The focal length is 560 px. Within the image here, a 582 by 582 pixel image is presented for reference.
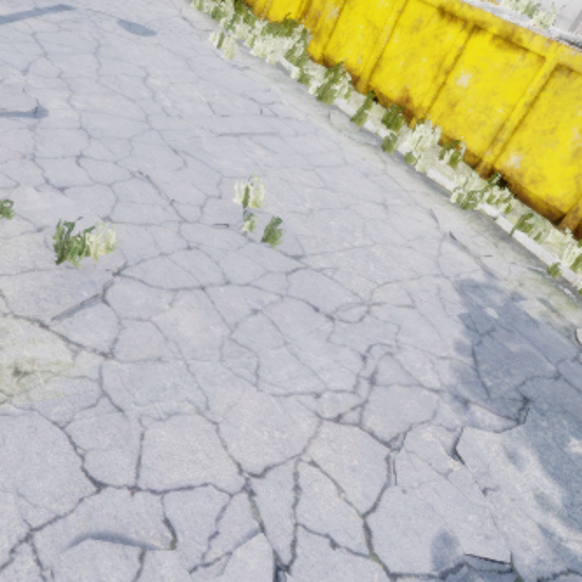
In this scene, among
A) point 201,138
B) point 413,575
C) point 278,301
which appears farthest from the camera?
point 201,138

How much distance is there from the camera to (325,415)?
4.77m

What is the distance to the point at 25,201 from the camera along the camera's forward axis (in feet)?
17.0

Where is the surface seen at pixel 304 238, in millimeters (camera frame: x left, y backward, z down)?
(-130, -6824, -667)

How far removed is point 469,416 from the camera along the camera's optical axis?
5.52m

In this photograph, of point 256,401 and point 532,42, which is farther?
point 532,42

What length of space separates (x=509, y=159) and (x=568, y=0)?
9.10m

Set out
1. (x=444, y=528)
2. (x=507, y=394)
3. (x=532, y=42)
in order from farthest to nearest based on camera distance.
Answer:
1. (x=532, y=42)
2. (x=507, y=394)
3. (x=444, y=528)

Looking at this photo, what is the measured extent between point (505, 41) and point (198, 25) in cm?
682

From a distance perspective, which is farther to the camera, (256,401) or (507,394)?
(507,394)

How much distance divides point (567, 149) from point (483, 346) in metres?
5.37

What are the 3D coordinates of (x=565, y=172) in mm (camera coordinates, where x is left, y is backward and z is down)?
(-4586, -10199, -2118)

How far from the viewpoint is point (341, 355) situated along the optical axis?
543 centimetres

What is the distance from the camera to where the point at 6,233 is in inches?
187

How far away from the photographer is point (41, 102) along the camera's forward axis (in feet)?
22.5

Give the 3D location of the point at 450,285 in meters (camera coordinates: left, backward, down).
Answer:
(-1.89, -7.32, -0.13)

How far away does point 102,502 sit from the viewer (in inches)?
135

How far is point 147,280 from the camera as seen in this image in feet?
16.7

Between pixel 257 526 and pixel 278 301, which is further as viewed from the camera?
pixel 278 301

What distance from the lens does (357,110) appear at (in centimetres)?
1092

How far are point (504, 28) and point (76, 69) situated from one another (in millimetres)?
7776

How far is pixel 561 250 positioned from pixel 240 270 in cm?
621

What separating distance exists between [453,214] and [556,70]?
3.44m
